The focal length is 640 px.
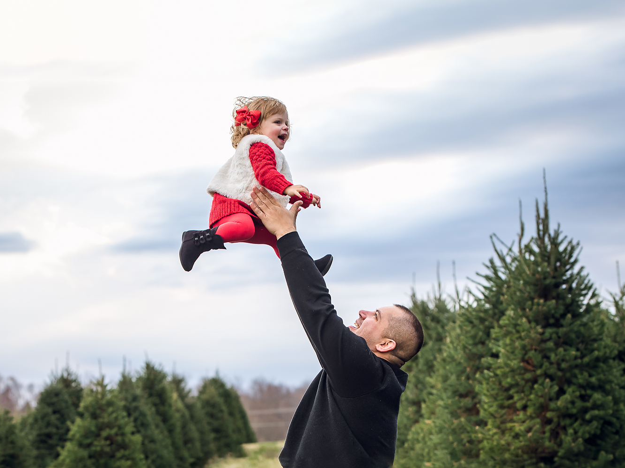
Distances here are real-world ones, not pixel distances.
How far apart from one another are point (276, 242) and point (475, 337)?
7.62 m

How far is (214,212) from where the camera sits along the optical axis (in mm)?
3459

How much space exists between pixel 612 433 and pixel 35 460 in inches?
447

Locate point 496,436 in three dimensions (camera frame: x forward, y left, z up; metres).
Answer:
(8.41, -2.44, -2.70)

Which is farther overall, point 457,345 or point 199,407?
point 199,407

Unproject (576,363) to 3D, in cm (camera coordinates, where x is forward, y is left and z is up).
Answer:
(814, -339, -168)

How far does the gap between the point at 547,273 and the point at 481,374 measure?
1.98 metres

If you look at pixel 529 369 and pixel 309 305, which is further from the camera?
pixel 529 369

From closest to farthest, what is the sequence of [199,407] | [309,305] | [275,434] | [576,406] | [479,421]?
[309,305], [576,406], [479,421], [199,407], [275,434]

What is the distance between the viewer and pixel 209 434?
909 inches

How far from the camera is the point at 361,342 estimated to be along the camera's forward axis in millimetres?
3121

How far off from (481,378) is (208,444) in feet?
51.8

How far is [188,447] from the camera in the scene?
20993 millimetres

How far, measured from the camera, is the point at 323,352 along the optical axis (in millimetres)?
3041

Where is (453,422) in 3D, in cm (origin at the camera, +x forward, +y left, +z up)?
(1003, -224, -298)

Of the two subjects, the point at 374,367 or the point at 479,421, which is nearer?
the point at 374,367

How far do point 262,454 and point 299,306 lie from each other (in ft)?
77.8

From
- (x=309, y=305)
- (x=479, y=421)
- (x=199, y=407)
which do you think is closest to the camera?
(x=309, y=305)

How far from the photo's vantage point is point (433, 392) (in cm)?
1207

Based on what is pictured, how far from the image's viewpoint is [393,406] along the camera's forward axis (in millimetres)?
3346

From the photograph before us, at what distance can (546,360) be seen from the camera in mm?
8182

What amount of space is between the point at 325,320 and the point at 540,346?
20.0 feet

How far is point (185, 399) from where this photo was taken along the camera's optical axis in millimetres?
23678
